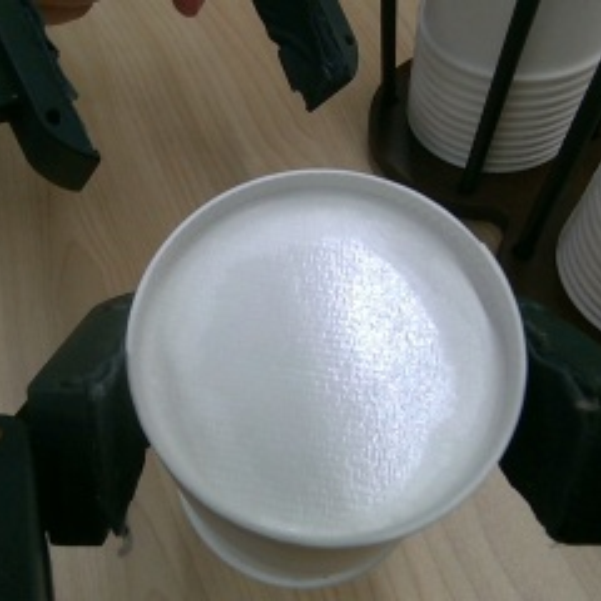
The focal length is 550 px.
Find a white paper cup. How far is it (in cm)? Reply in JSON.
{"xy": [326, 344], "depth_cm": 8.2}
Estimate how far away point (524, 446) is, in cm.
8.2
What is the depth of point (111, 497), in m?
0.073
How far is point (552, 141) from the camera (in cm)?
22.2
